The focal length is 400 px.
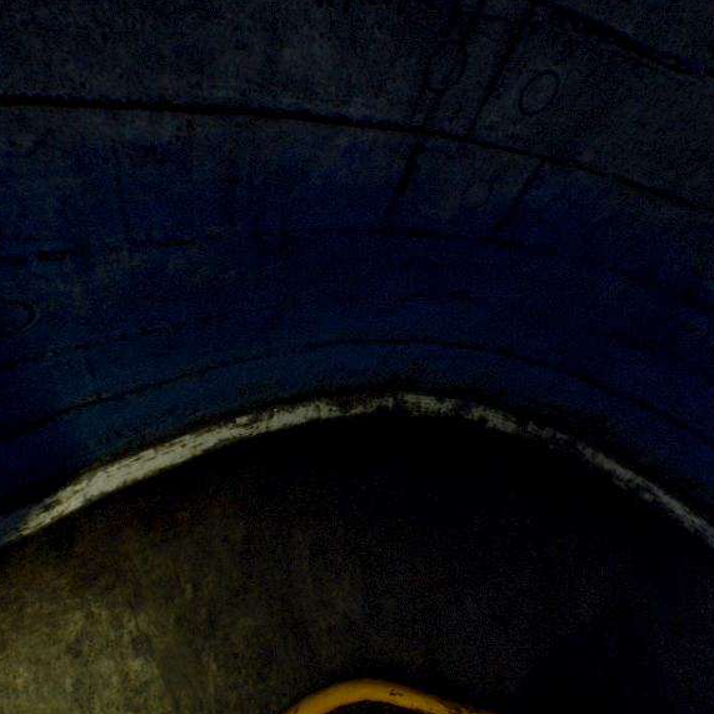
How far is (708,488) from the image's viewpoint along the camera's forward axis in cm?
251

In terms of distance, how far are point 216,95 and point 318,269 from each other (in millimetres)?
651

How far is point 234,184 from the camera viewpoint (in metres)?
1.02

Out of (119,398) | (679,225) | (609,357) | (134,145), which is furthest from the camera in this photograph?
(609,357)

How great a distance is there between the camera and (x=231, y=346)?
1.56 m

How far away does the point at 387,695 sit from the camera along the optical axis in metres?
1.60

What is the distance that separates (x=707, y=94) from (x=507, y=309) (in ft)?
3.19

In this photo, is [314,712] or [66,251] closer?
[66,251]

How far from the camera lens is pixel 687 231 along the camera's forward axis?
1.61m

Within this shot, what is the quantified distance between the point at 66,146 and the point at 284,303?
0.81 metres

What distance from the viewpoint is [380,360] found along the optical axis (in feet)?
6.98

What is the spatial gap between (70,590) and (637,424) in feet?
9.80

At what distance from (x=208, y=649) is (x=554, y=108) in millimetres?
2242

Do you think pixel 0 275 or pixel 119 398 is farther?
pixel 119 398

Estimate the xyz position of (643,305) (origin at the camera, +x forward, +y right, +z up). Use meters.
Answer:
(1.91, 1.34, 0.24)

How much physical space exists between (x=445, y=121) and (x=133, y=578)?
2.01 metres

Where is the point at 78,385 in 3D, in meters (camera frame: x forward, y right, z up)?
(1.26, -0.89, -0.09)

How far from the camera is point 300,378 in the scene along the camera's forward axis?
6.59 ft

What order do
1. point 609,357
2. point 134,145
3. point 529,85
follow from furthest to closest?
point 609,357
point 529,85
point 134,145

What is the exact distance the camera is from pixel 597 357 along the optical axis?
219 centimetres

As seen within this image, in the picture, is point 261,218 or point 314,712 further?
point 314,712

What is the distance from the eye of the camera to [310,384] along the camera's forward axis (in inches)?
83.0

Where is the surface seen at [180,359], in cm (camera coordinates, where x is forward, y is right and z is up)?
(145, -65, -1)
